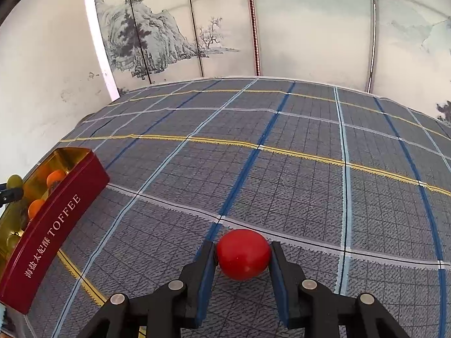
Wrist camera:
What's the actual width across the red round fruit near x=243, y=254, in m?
~0.029 meters
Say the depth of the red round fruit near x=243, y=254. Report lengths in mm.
~100 millimeters
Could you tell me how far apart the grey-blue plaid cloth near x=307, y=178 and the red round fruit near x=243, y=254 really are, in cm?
~11.7 centimeters
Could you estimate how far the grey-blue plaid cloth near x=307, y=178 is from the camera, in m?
~0.186 meters
